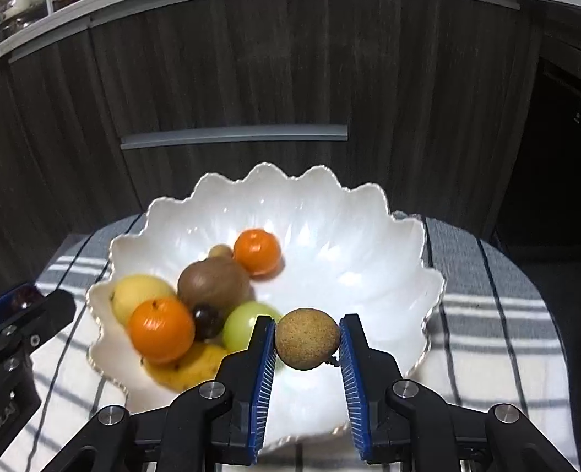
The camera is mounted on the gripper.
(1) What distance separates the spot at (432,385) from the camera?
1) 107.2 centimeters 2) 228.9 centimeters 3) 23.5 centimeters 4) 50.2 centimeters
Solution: 3)
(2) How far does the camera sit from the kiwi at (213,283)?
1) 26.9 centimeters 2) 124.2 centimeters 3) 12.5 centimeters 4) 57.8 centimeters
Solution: 1)
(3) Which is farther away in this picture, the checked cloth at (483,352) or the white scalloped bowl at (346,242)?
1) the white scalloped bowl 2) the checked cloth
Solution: 1)
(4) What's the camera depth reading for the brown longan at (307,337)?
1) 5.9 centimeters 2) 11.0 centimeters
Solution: 2)
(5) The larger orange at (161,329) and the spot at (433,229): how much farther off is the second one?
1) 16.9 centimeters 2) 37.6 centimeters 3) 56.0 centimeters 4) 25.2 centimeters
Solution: 1)
